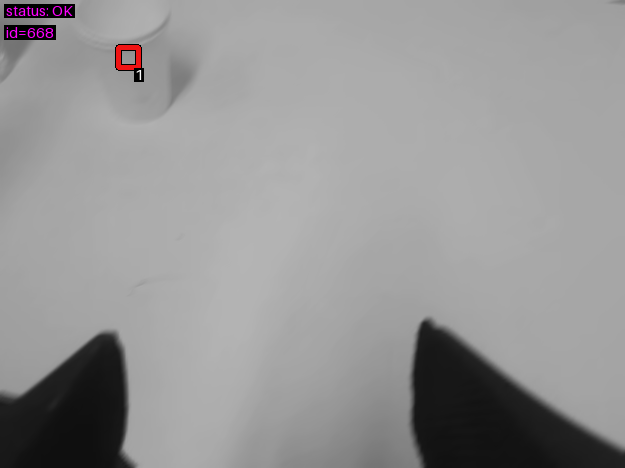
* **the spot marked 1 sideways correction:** left 10.0 cm
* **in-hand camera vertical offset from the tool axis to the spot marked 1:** up 3.1 cm
